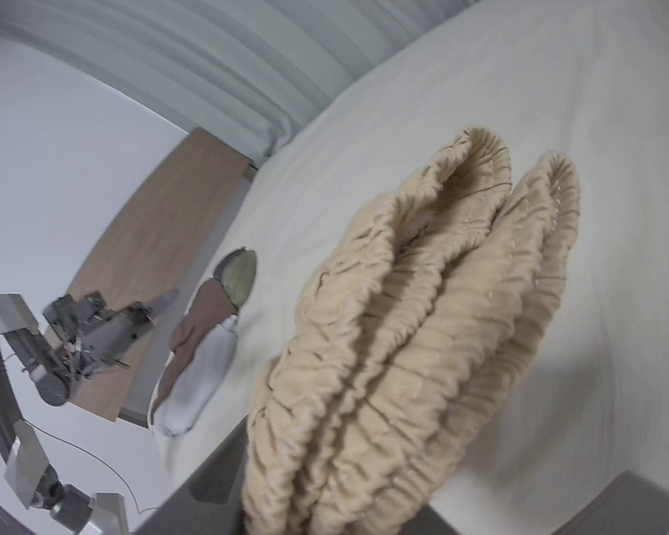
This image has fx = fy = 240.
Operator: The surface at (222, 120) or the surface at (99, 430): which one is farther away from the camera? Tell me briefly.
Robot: The more distant is the surface at (222, 120).
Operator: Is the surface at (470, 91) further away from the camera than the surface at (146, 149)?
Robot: No
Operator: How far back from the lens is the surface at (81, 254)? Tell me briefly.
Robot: Roughly 66.7 cm from the viewpoint.
